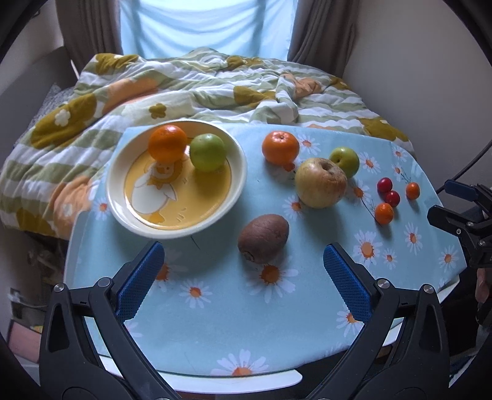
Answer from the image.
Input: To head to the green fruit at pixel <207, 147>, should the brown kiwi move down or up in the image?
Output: Up
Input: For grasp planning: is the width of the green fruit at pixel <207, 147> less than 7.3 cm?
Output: Yes
